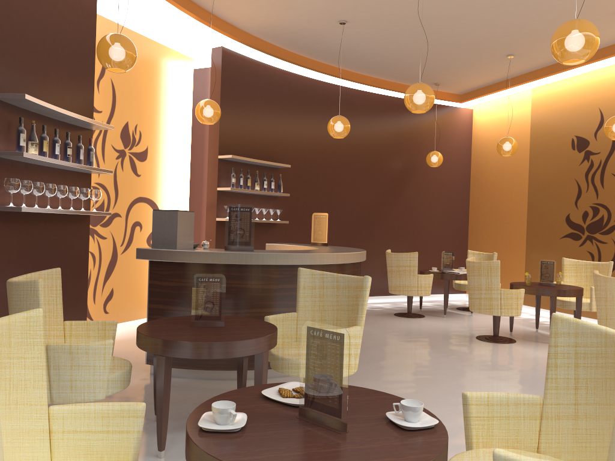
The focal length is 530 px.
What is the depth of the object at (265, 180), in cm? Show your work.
Opposite edges: (265, 172), (264, 191)
Real size ≈ 28.7 cm
Apparent size = √((265 - 264)² + (191 - 172)²) = 19 px
Depth = focal length × real size / apparent size = 530 × 28.7 / 19 = 800.6 cm
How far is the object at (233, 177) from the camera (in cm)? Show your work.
Opposite edges: (234, 167), (232, 188)
Real size ≈ 28.9 cm
Apparent size = √((234 - 232)² + (188 - 167)²) = 21 px
Depth = focal length × real size / apparent size = 530 × 28.9 / 21 = 729.4 cm
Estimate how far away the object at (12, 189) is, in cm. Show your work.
Opposite edges: (12, 178), (12, 206)
Real size ≈ 22.4 cm
Apparent size = 206 - 178 = 28 px
Depth = focal length × real size / apparent size = 530 × 22.4 / 28 = 424.0 cm
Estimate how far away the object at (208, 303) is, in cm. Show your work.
Opposite edges: (209, 273), (207, 326)
Real size ≈ 33.6 cm
Apparent size = √((209 - 207)² + (326 - 273)²) = 53 px
Depth = focal length × real size / apparent size = 530 × 33.6 / 53 = 336.0 cm
